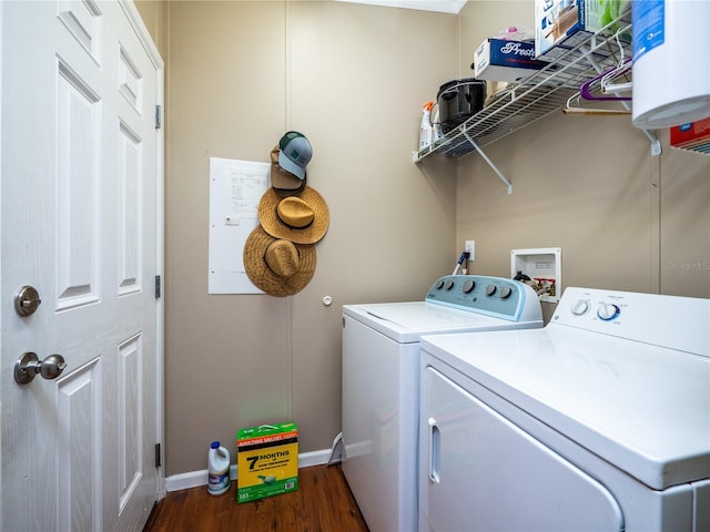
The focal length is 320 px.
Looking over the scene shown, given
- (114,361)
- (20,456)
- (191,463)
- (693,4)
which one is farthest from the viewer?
(191,463)

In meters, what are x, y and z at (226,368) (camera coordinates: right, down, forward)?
(-0.69, 0.56, 1.72)

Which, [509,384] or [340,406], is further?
[340,406]

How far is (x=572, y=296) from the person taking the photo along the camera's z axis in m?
1.12

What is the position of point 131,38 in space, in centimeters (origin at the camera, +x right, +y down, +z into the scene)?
(-87, -89, 124)

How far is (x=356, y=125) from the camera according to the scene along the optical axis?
191 cm

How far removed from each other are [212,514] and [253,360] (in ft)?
2.34

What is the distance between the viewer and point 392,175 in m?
1.96

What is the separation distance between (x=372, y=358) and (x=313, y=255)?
0.75 metres

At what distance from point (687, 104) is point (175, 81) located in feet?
6.49

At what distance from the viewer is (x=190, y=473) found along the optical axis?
66.3 inches

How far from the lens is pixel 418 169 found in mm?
2006

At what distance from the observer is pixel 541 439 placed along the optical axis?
56cm

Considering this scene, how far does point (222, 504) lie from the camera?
157 centimetres

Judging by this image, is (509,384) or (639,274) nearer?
(509,384)

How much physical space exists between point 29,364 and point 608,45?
1.61 m

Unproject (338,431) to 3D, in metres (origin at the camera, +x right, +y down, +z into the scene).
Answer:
(-0.10, 0.98, 1.88)

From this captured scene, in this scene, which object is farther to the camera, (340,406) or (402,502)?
(340,406)

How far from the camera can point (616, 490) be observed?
44 cm

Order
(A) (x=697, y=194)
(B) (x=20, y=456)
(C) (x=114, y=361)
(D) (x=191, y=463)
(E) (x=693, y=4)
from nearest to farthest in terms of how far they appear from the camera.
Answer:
(E) (x=693, y=4), (B) (x=20, y=456), (A) (x=697, y=194), (C) (x=114, y=361), (D) (x=191, y=463)

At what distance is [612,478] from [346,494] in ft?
5.01

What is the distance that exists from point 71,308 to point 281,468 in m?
1.30

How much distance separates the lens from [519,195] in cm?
156
